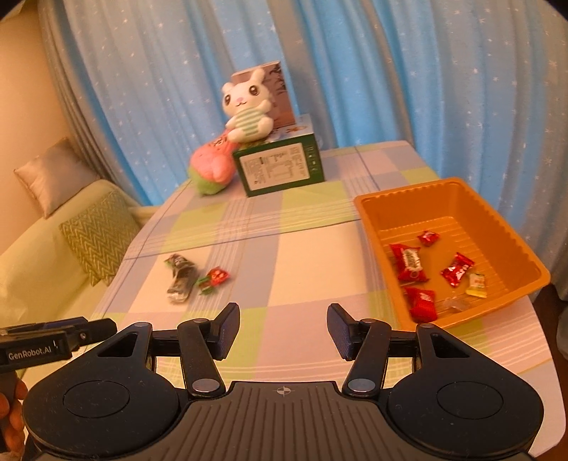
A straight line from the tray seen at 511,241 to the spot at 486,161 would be 64.7 cm long.
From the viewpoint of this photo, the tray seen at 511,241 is 26.6 cm away.
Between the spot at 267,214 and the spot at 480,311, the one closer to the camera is the spot at 480,311.
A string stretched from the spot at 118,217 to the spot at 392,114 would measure 134.9 cm.
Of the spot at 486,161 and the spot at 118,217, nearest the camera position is the spot at 486,161.
